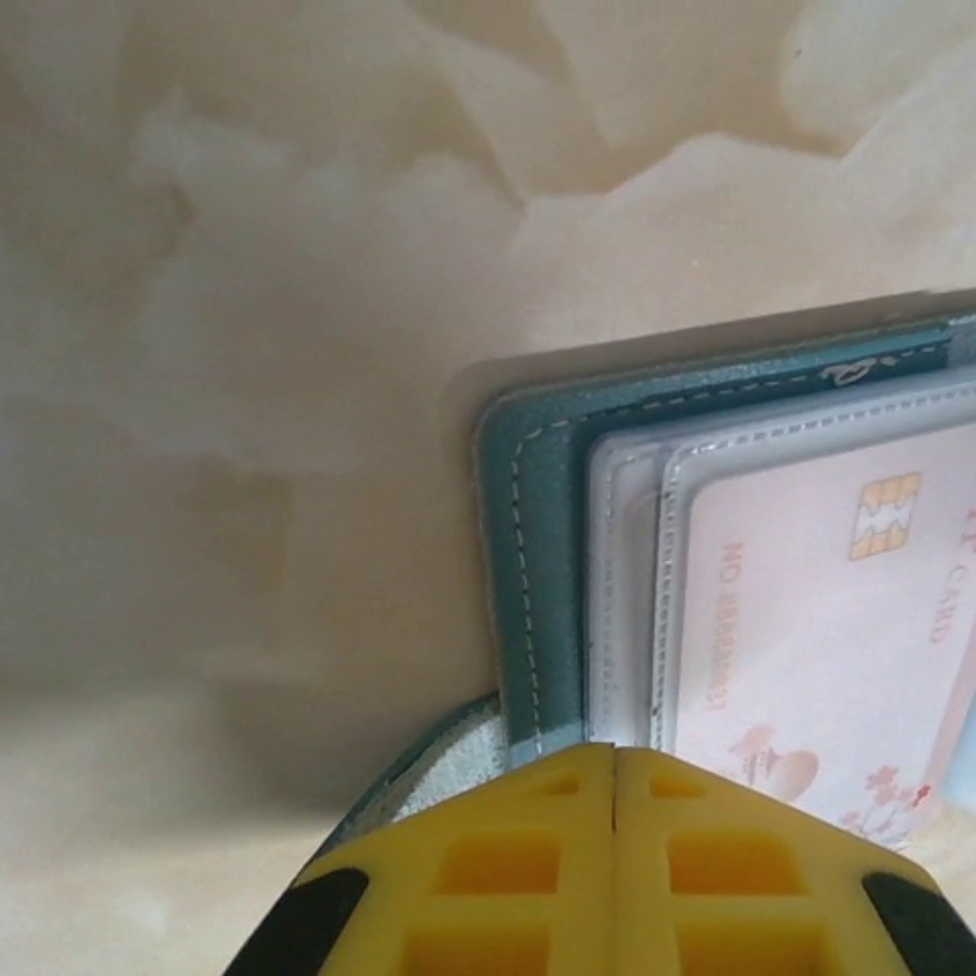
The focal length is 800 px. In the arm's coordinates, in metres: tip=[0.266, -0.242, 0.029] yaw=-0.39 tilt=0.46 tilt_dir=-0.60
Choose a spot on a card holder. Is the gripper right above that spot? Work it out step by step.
Card holder: at (525, 590)
Spot straight below the gripper: (591, 744)
Offset right in the picture ≈ -0.005 m
Offset up in the picture ≈ 0.024 m
Picture right, in the arm's axes = (cos(yaw), sin(yaw)) = (cos(-0.39), sin(-0.39)) = (0.925, -0.380)
Picture up, in the arm's axes = (-sin(yaw), cos(yaw)) = (0.380, 0.925)
Move = offset right × picture right + offset up × picture up = -0.005 × (0.925, -0.380) + 0.024 × (0.380, 0.925) = (0.004, 0.024) m
Target = tip + move = (0.266, -0.242) + (0.004, 0.024) = (0.270, -0.218) m
Length of the move = √(0.004² + 0.024²) = 0.024 m
Lined up (within 0.02 m)? 0.024 ≥ 0.02, so no
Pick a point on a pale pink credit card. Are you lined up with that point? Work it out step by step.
Pale pink credit card: at (846, 611)
Spot straight below the gripper: (591, 744)
Offset right in the picture ≈ 0.036 m
Offset up in the picture ≈ 0.010 m
Picture right, in the arm's axes = (cos(yaw), sin(yaw)) = (cos(-0.39), sin(-0.39)) = (0.925, -0.380)
Picture up, in the arm's axes = (-sin(yaw), cos(yaw)) = (0.380, 0.925)
Move = offset right × picture right + offset up × picture up = 0.036 × (0.925, -0.380) + 0.010 × (0.380, 0.925) = (0.037, -0.004) m
Target = tip + move = (0.266, -0.242) + (0.037, -0.004) = (0.303, -0.246) m
Length of the move = √(0.037² + (-0.004)²) = 0.037 m
Lined up (within 0.02 m)? 0.037 ≥ 0.02, so no
